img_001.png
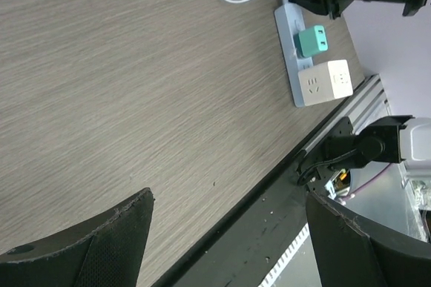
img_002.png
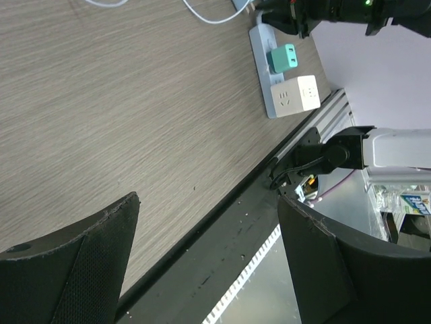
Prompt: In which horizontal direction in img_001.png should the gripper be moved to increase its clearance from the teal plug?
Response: left

